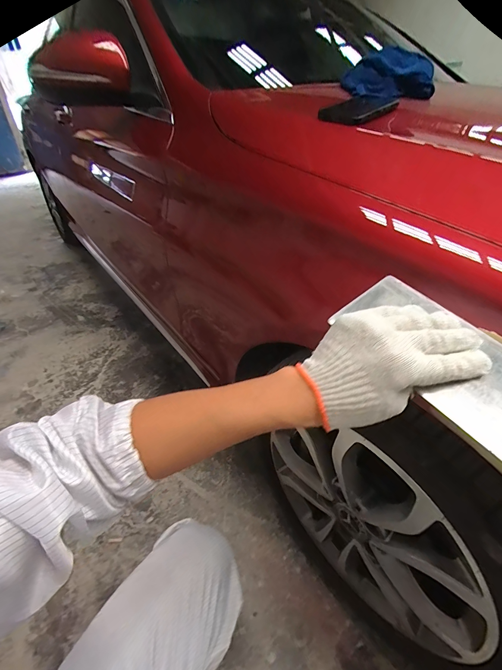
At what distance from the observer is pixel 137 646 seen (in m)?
0.432

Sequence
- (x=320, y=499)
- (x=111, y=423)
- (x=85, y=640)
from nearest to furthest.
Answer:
1. (x=111, y=423)
2. (x=85, y=640)
3. (x=320, y=499)

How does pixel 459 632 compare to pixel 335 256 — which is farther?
pixel 335 256

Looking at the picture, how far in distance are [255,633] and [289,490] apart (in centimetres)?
30.5

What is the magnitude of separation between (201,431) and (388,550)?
45.8 centimetres

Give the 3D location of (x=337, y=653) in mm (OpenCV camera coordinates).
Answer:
(184, 681, 661)

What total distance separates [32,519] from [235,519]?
0.765m

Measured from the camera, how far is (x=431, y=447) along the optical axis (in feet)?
1.262

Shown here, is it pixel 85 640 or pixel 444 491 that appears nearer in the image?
pixel 444 491

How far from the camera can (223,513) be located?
34.76 inches

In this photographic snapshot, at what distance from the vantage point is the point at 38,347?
1436 mm

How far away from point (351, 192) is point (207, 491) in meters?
1.210

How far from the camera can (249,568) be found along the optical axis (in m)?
0.779

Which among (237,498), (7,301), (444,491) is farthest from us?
(7,301)

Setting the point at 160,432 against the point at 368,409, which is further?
the point at 160,432

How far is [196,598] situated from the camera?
478 mm

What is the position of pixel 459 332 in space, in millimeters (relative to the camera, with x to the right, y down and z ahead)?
(185, -2, 274)

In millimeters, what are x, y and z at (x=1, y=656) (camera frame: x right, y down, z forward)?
(-533, 685, 660)

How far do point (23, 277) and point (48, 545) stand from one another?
7.326 feet

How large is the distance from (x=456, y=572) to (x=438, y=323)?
390mm

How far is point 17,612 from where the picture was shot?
0.249 meters

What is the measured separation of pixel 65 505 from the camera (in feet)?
0.772

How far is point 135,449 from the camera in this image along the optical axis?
278mm
